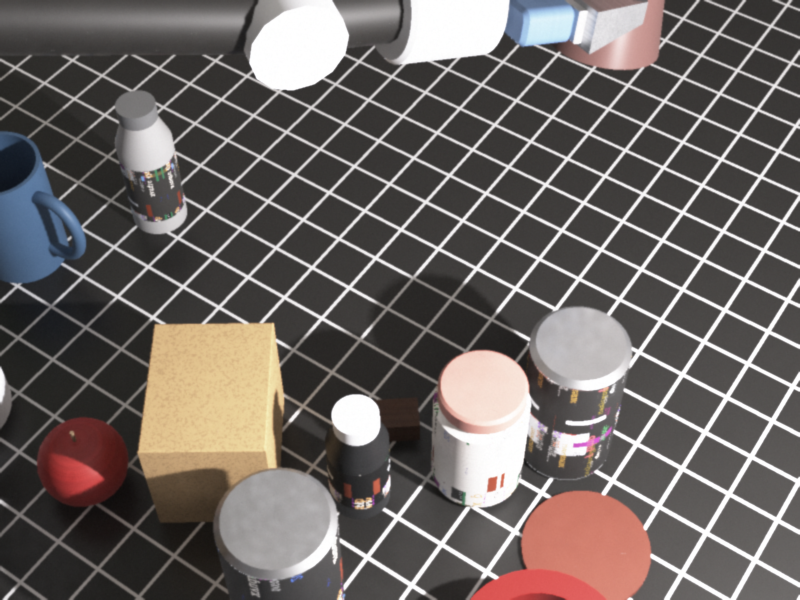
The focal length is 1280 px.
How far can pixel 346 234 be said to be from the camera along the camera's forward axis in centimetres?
104.0

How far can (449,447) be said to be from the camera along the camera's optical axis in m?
0.83

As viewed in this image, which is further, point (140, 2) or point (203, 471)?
point (203, 471)

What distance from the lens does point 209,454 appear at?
81.0 cm

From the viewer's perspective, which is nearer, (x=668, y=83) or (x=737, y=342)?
(x=737, y=342)

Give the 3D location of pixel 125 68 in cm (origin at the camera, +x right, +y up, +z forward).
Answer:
(-24.8, 20.9, 116.1)

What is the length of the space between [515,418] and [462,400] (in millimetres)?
35

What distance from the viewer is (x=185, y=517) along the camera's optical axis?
0.88 meters

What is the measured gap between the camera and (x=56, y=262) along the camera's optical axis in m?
1.01

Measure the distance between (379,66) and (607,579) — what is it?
0.53m

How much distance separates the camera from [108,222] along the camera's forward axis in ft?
3.44

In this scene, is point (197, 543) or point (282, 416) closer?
point (197, 543)

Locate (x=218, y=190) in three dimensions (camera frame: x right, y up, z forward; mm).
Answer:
(-151, 91, 1069)

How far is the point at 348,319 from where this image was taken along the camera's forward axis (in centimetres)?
98.7

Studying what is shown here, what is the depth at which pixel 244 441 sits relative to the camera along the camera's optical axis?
81.1 centimetres

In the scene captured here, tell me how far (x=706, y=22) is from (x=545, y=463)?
20.36 inches

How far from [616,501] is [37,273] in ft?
1.57
